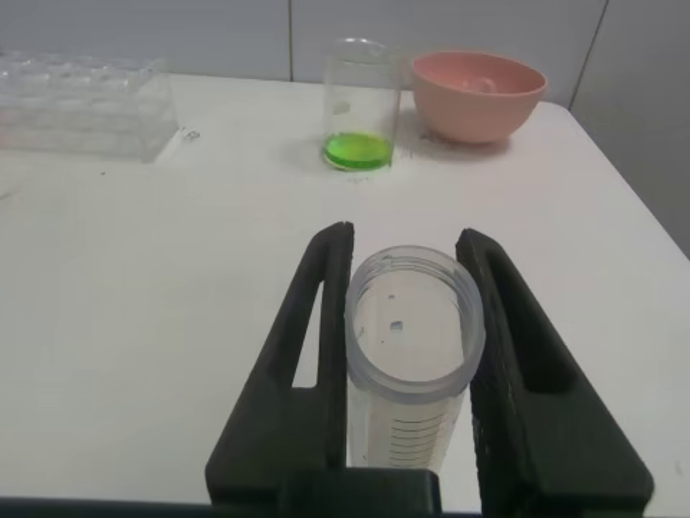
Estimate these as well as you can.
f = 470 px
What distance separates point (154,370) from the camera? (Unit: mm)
approx. 273 mm
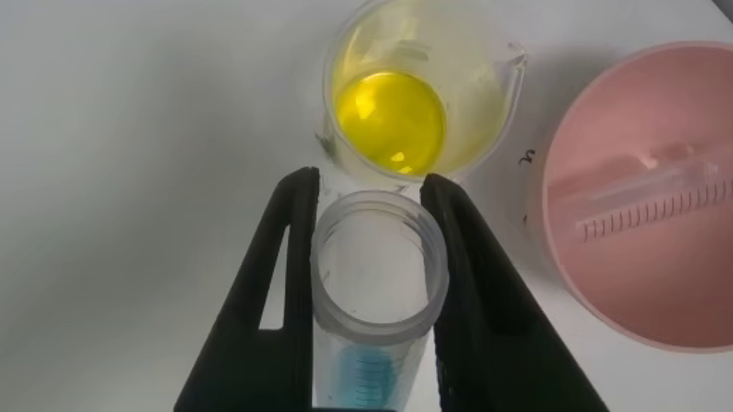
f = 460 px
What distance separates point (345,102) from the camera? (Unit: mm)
approx. 285 mm
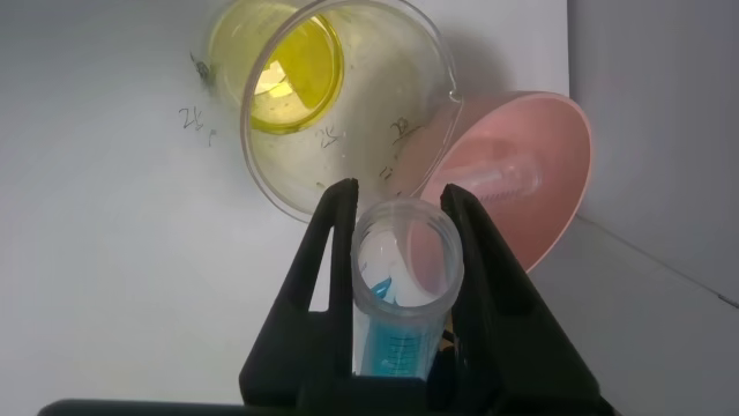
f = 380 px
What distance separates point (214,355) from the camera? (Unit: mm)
approx. 287 mm
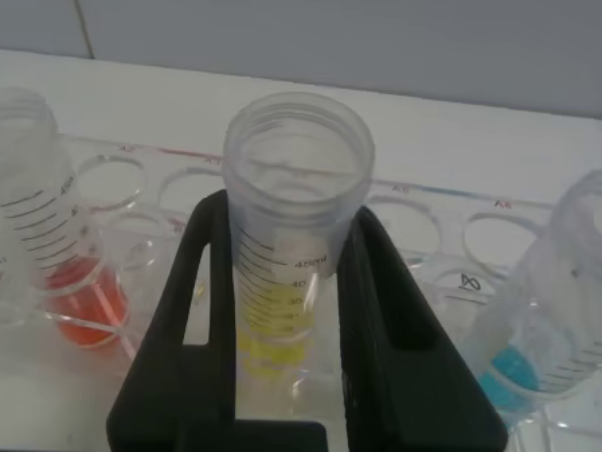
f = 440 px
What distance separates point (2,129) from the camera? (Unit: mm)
approx. 105 mm
